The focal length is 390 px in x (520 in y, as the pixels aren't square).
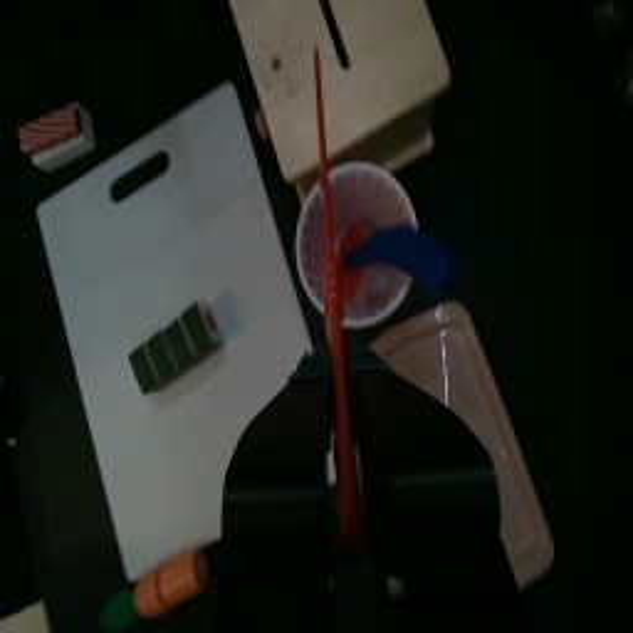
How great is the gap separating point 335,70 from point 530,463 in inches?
13.57

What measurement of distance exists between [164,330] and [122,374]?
0.084m

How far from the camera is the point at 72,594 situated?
1.408 ft

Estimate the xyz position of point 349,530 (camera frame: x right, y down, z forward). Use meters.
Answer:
(0.008, 0.040, 0.095)

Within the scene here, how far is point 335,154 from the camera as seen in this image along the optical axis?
342 millimetres

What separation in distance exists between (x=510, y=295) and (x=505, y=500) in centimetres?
15.8

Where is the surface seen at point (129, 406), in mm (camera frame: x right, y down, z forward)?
(-220, 78, 448)

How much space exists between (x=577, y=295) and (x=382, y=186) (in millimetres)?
232

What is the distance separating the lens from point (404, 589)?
71mm

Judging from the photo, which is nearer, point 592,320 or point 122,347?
point 592,320

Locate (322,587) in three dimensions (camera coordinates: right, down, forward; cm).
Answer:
(0.1, 3.5, 6.7)

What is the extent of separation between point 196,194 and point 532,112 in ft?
1.301

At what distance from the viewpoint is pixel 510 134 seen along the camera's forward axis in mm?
431

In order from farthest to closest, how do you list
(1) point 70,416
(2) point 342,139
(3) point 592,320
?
(1) point 70,416 > (3) point 592,320 > (2) point 342,139

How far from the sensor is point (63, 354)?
46.7 centimetres

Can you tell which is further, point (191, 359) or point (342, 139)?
point (191, 359)

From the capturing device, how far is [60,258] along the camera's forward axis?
0.482 metres

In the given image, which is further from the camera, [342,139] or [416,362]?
[416,362]

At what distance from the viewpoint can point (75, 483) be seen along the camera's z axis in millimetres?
445

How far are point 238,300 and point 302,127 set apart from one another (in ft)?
0.558

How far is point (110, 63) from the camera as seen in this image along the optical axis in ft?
1.676

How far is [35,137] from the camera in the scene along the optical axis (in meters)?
0.487

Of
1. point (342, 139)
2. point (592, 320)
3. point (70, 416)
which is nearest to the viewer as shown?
point (342, 139)
